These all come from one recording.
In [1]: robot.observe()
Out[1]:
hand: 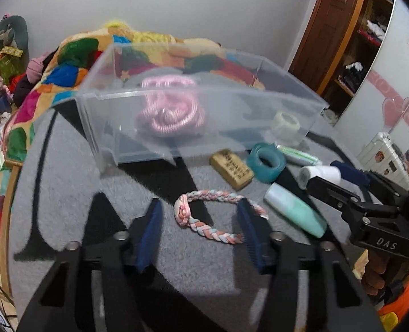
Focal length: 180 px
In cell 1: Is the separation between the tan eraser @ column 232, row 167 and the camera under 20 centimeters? Yes.
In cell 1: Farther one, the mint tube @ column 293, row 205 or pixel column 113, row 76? Pixel column 113, row 76.
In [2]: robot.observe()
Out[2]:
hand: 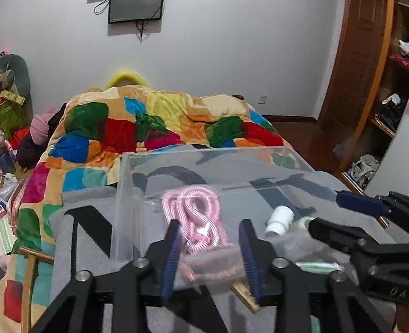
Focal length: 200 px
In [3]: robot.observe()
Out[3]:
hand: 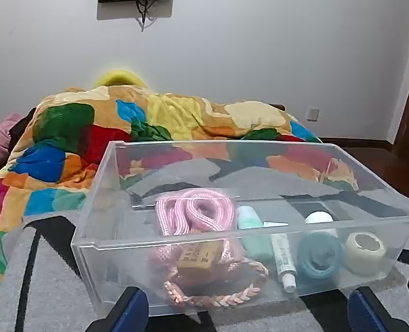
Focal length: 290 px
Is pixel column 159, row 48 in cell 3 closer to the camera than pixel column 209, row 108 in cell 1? No.
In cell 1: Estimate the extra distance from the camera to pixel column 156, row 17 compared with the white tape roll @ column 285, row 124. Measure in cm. About 88.8 centimeters.
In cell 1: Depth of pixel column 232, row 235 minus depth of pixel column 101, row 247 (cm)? About 5.5 centimeters.
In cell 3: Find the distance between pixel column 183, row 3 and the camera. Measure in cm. About 144.3 centimeters.
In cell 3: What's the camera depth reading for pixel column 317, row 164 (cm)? About 32.4 centimeters.
